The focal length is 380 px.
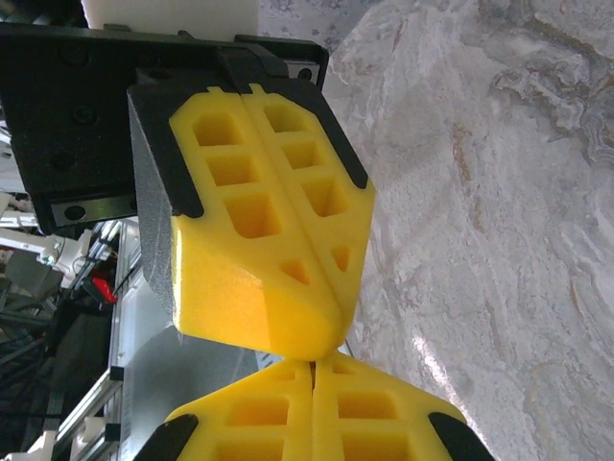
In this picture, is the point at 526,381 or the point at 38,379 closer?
the point at 526,381

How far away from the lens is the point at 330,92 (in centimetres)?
56.5

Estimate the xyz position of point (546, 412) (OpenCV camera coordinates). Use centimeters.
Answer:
(15.5, 11.8, 24.1)

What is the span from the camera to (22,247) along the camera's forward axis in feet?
3.780

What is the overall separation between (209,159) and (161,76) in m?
0.034

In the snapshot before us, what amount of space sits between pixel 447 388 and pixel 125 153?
28.3 centimetres

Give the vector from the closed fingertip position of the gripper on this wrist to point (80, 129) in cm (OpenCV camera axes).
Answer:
(-6.4, -6.4, 0.9)

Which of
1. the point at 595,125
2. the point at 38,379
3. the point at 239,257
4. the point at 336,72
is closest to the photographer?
the point at 239,257

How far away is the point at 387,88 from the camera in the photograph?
1.552ft

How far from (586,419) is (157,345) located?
646 millimetres

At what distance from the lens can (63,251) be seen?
1.225 m

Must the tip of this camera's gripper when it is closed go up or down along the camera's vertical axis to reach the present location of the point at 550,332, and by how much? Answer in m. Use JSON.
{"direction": "down", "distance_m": 0.035}

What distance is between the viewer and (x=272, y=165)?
0.284 ft

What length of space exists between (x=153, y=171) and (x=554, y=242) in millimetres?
290

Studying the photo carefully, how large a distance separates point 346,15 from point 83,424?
36.91 inches

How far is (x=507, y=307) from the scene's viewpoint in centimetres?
28.1

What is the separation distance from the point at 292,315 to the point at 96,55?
0.268 feet

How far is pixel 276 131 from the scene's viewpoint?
0.101 meters

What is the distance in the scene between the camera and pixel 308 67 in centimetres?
14.0

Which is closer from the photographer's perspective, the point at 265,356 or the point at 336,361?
the point at 336,361

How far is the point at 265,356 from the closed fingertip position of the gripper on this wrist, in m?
0.389

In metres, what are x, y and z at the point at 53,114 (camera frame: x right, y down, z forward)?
(-0.067, -0.031, 0.097)

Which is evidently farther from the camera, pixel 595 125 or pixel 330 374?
pixel 595 125

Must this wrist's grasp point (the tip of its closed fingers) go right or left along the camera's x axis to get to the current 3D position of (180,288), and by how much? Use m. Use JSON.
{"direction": "left", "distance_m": 0.028}

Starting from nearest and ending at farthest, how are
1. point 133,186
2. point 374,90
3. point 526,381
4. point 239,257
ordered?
point 239,257 → point 133,186 → point 526,381 → point 374,90

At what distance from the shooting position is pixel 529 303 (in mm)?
271

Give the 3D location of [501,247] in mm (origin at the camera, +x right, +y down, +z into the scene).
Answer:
(156, 13, 300)
